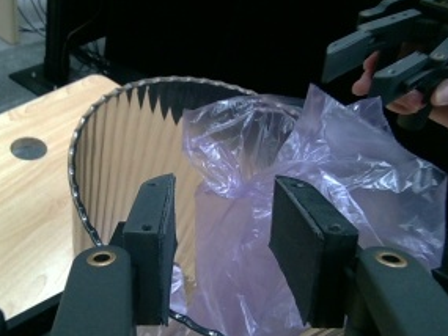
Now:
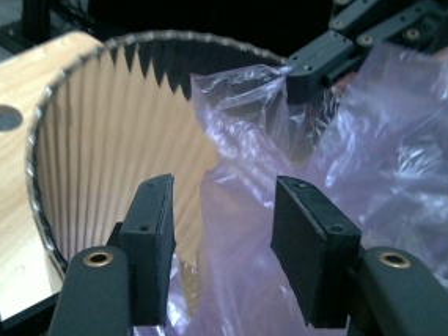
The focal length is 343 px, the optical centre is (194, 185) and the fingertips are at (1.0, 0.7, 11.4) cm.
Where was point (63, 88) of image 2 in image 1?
[91, 120]
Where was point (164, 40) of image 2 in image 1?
[168, 81]
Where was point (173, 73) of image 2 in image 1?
[175, 109]
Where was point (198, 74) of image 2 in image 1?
[189, 109]
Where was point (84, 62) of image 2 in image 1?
[107, 99]
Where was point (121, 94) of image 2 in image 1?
[134, 128]
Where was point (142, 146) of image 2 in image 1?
[149, 174]
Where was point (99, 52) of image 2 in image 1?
[118, 92]
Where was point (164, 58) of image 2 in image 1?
[168, 97]
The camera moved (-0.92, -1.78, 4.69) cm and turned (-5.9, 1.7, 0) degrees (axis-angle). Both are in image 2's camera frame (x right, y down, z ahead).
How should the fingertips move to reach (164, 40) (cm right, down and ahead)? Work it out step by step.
Same point in image 1: (168, 81)
Lens distortion: small
With the camera's turn undone = (168, 81) rotated by (5.9, -1.7, 0) degrees = (157, 41)
Shift in x = 157 - 164 = -7 px, too small to triangulate
Depth by eye ~ 19.3 cm
Right of the camera = (x - centre x) * depth / focal length = (164 - 194) * 19.3 / 343 = -1.7 cm
Down from the camera = (y - centre y) * depth / focal length = (40 - 185) * 19.3 / 343 = -8.2 cm
From the fingertips = (right, down, depth) - fingertips = (-1.7, -8.2, 19.3) - (1.0, 0.7, 11.4) = (-2.7, -8.9, 7.9) cm
Is that point where the fingertips would close? no
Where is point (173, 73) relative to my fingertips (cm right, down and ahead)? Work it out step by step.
Same point in image 1: (175, 109)
Lens distortion: small
With the camera's turn undone = (175, 109) rotated by (5.9, -1.7, 0) degrees = (164, 71)
Shift in x = 164 - 173 = -9 px, too small to triangulate
Depth by eye ~ 21.0 cm
Right of the camera = (x - centre x) * depth / focal length = (173 - 194) * 21.0 / 343 = -1.3 cm
Down from the camera = (y - centre y) * depth / focal length = (73 - 185) * 21.0 / 343 = -6.9 cm
From the fingertips = (right, down, depth) - fingertips = (-1.3, -6.9, 21.0) - (1.0, 0.7, 11.4) = (-2.3, -7.6, 9.6) cm
Is that point where the fingertips would close? no
